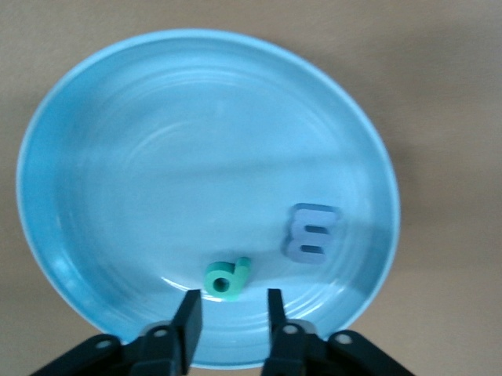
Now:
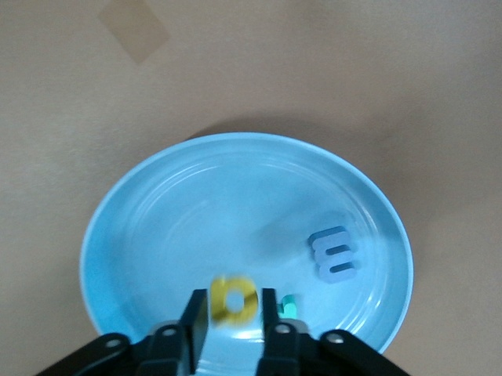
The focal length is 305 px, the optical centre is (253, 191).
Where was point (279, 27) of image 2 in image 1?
out of view
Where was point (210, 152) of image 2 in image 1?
[234, 63]
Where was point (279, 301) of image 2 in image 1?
[234, 261]
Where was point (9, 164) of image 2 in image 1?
out of view
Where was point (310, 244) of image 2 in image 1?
[292, 212]
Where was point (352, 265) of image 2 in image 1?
[324, 252]
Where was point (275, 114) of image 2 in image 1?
[320, 56]
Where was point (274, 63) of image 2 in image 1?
out of view
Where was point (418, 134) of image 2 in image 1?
[449, 143]
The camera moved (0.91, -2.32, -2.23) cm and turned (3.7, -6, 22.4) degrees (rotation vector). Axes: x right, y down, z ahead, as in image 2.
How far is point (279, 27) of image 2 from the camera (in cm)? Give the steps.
Match in image 1: out of view, so can't triangulate
Depth ≈ 15.3 cm
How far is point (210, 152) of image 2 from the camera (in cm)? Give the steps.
Match in image 1: (234, 63)
Lens distortion: small
With the camera's turn undone = (234, 63) rotated by (-3.7, 6, -22.4) degrees = (223, 96)
Parallax in y = 96 - 152 = -56 px
Pixels from centre = 96 - 191 = -95 px
Depth = (focal length × move down - pixels from centre × move ahead) / parallax = (305 × (-2.32) - (-95) × (-2.23)) / (-56) = (-707.6 - 211.85) / (-56) = -919.45 / (-56) = 16.4 cm
